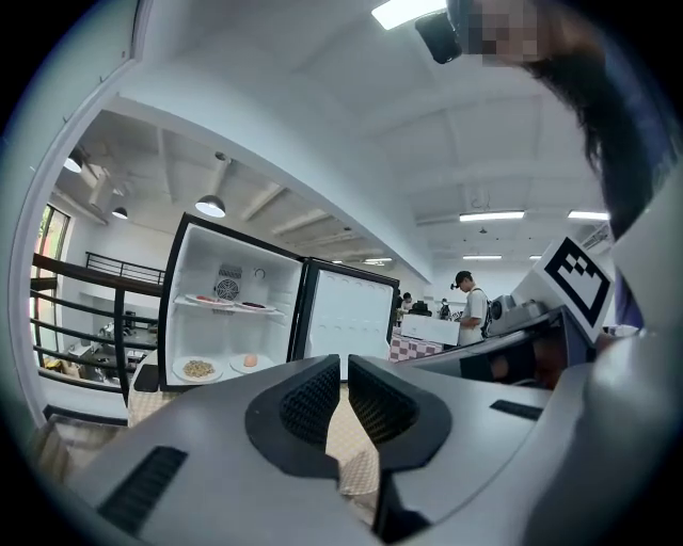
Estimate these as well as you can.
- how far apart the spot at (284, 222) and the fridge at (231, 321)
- Approximately 16.1 ft
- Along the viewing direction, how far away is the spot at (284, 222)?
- Approximately 16.0 ft
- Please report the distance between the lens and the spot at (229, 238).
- Approximately 1.3 ft
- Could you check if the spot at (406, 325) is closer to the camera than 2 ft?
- No
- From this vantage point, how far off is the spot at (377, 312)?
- Approximately 2.2 ft
